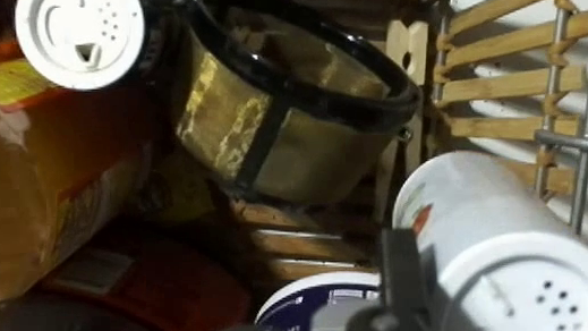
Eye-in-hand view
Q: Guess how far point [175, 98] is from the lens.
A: Roughly 30.4 centimeters from the viewpoint.
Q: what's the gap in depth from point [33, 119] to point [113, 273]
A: Just about 5.6 centimeters.
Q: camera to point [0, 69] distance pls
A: Point [0, 69] sits about 29.2 centimeters away.
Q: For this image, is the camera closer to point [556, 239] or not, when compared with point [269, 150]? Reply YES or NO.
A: YES.
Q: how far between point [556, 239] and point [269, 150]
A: Around 14.8 centimeters, point to point.
